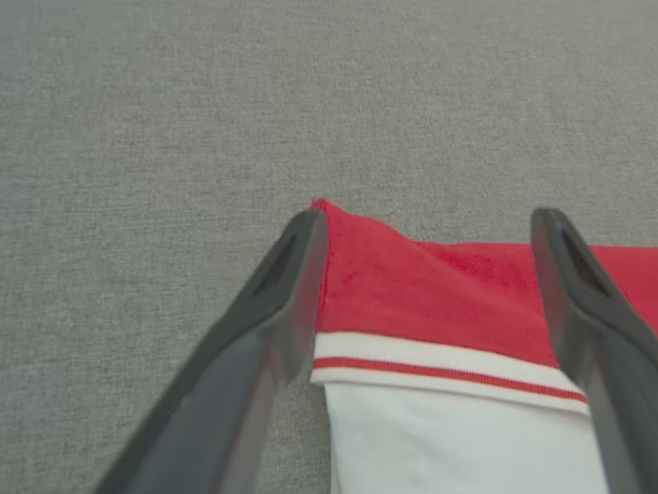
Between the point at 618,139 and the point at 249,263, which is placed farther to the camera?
the point at 618,139

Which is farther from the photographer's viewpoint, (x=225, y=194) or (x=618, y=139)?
(x=618, y=139)

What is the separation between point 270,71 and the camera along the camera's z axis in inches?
11.52

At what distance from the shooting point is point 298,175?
10.06 inches

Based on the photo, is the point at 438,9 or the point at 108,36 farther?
the point at 438,9

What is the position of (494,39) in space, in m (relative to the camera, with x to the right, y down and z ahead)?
(0.112, -0.142, 0.335)

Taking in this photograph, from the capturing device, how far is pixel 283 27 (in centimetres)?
31.8

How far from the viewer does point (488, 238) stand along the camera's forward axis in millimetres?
245

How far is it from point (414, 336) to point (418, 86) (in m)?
0.161

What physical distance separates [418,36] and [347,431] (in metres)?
0.249

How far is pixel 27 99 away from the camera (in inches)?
10.58

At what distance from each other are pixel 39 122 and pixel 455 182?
20.2 cm

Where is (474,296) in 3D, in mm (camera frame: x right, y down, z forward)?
(60, 20, 213)

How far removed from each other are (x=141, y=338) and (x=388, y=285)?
95mm

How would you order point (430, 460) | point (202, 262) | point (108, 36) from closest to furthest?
point (430, 460) → point (202, 262) → point (108, 36)

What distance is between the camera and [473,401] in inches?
7.68

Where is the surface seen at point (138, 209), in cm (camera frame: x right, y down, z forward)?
(-8.2, -1.7, 24.1)

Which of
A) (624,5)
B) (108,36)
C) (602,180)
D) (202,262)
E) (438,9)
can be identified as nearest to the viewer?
(202,262)

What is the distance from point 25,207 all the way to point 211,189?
75 millimetres

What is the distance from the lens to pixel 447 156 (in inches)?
10.57

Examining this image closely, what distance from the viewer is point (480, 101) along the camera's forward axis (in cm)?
29.5

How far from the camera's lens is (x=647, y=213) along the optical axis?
0.857ft
